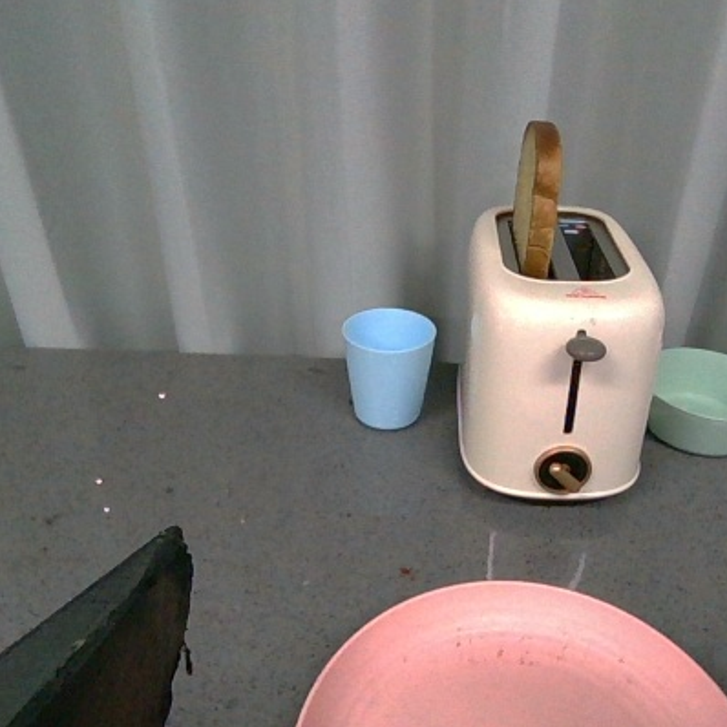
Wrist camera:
<question>hmm, the pink plate seen at [534, 722]... left of my hand or right?</question>
<answer>right</answer>
<question>How far must the jaws travel forward to reach the level of the pink plate seen at [534, 722]? Give it in meters.</question>
<answer>0.178</answer>
<question>Homework: in the wrist camera image, how far above or below the gripper axis is the pink plate seen at [534, 722]? Give it in meters.</question>
<answer>down 0.279</answer>
